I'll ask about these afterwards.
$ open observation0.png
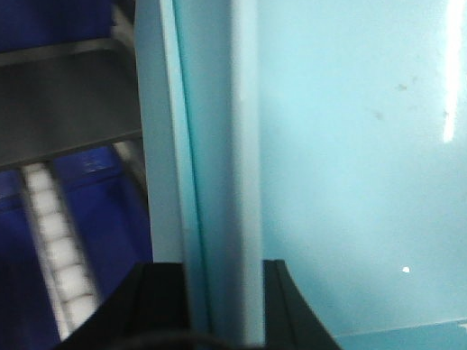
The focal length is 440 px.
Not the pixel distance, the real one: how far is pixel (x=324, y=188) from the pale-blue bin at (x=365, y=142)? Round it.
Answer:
0.03 metres
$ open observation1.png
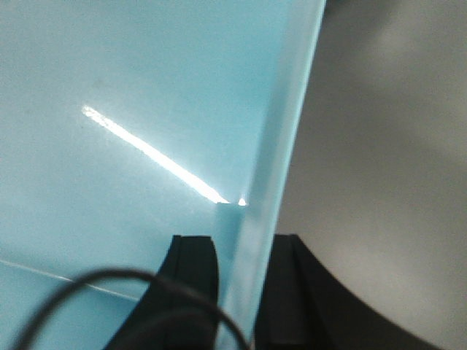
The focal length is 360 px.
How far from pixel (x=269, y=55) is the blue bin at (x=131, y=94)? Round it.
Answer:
0.08 metres
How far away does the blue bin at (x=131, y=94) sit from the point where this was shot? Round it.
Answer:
0.20 metres
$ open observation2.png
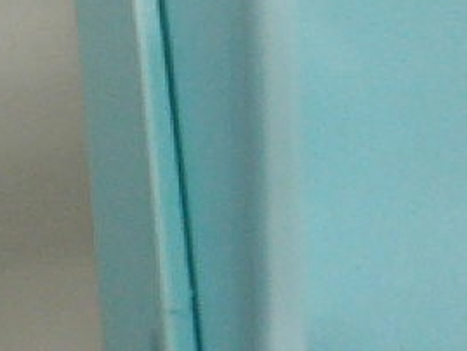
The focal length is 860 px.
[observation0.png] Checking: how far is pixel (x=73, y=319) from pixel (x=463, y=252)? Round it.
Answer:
0.33 metres
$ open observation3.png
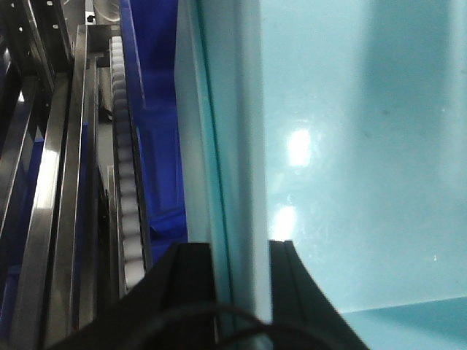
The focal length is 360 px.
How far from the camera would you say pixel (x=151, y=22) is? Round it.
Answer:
0.75 metres
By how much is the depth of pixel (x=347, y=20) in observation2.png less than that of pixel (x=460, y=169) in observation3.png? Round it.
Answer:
0.03 metres
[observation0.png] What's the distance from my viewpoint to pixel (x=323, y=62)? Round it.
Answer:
0.18 metres
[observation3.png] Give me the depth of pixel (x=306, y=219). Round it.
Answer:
0.20 metres
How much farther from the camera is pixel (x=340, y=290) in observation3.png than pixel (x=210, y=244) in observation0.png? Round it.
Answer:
0.11 metres
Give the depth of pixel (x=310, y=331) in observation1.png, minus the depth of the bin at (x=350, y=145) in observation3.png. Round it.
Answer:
-0.12 metres
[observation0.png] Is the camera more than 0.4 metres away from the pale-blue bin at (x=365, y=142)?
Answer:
no
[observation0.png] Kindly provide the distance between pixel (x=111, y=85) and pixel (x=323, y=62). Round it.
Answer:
0.45 metres
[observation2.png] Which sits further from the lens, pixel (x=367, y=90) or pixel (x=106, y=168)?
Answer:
pixel (x=106, y=168)
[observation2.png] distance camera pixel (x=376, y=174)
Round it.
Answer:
0.19 metres
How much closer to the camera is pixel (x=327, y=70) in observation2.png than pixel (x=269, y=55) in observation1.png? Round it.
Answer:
0.03 metres
